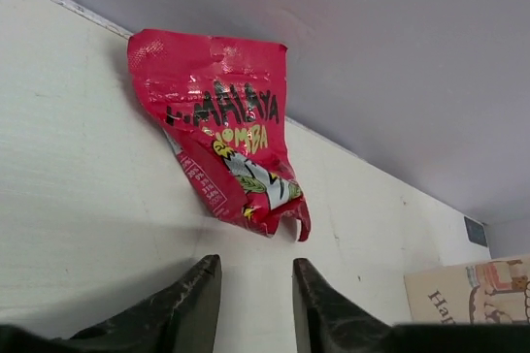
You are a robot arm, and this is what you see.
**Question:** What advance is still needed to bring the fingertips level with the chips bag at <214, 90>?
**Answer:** 6.0 cm ahead.

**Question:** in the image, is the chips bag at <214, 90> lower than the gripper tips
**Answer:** Nope.

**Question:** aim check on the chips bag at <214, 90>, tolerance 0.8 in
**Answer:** nope

